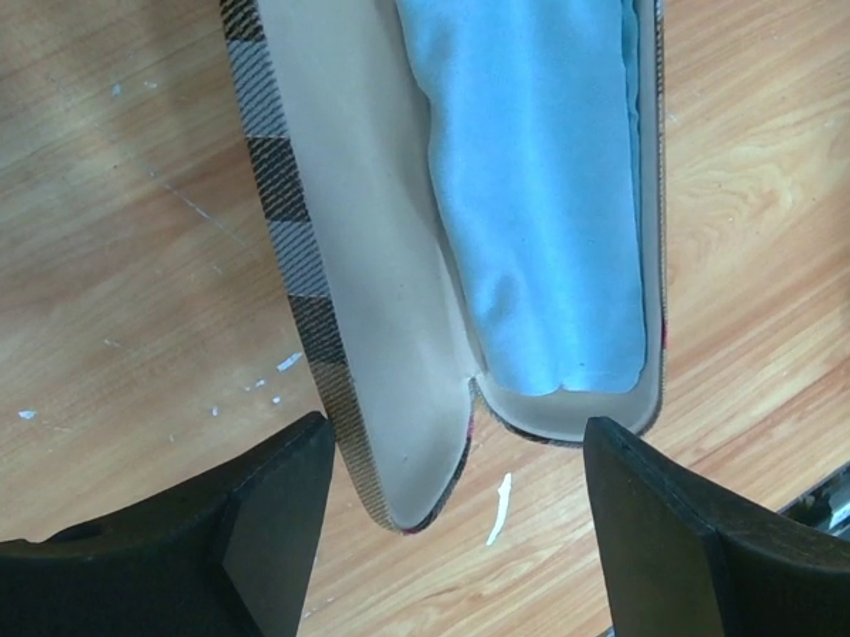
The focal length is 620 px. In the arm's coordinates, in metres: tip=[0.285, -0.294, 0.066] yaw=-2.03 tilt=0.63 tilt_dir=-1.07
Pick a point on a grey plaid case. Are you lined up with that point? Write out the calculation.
Grey plaid case: pixel (318, 271)
Going straight down, the gripper lands at: (422, 379)
Gap right in the picture: about -0.031 m
Gap up in the picture: about 0.039 m
Picture right, in the arm's axes = (cos(yaw), sin(yaw)) = (cos(-2.03), sin(-2.03)) = (-0.443, -0.896)
Picture up, in the arm's axes = (-sin(yaw), cos(yaw)) = (0.896, -0.443)
Move = gap right * picture right + gap up * picture up = -0.031 * (-0.443, -0.896) + 0.039 * (0.896, -0.443) = (0.049, 0.010) m
Target = tip + move = (0.285, -0.294) + (0.049, 0.010) = (0.334, -0.284) m
Length of the move = sqrt(0.049^2 + 0.010^2) = 0.050 m
Lined up (within 0.02 m)? 0.050 >= 0.02, so no
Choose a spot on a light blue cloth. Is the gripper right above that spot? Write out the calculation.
Light blue cloth: pixel (544, 186)
Going straight down, the gripper lands at: (422, 379)
Gap right in the picture: about 0.034 m
Gap up in the picture: about 0.053 m
Picture right, in the arm's axes = (cos(yaw), sin(yaw)) = (cos(-2.03), sin(-2.03)) = (-0.443, -0.896)
Picture up, in the arm's axes = (-sin(yaw), cos(yaw)) = (0.896, -0.443)
Move = gap right * picture right + gap up * picture up = 0.034 * (-0.443, -0.896) + 0.053 * (0.896, -0.443) = (0.032, -0.054) m
Target = tip + move = (0.285, -0.294) + (0.032, -0.054) = (0.317, -0.348) m
Length of the move = sqrt(0.032^2 + (-0.054)^2) = 0.063 m
Lined up (within 0.02 m)? 0.063 >= 0.02, so no
